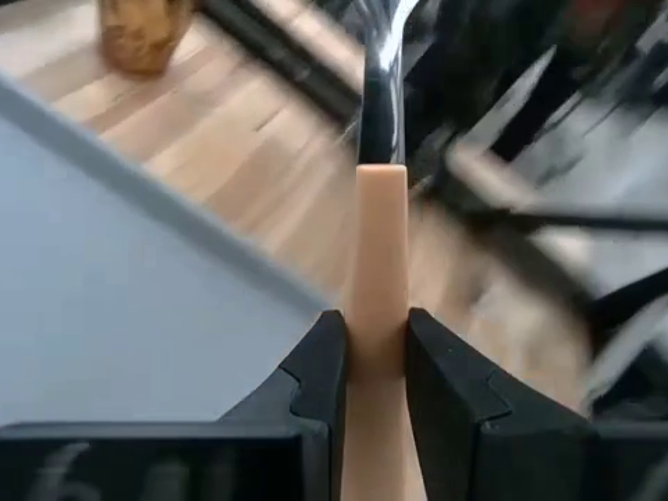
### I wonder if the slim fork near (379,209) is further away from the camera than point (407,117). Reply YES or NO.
NO.

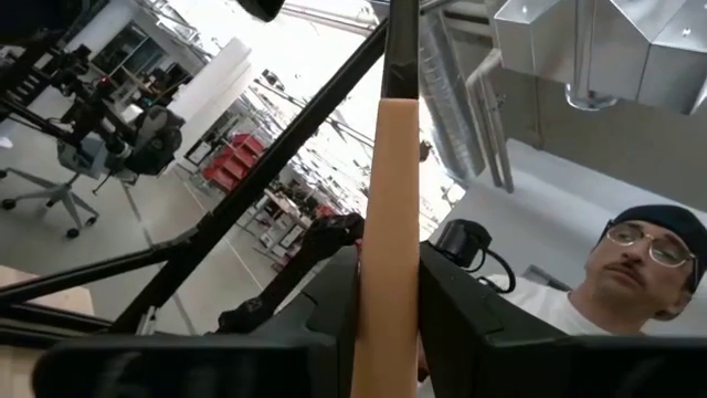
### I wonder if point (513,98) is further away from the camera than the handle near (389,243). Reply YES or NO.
YES.

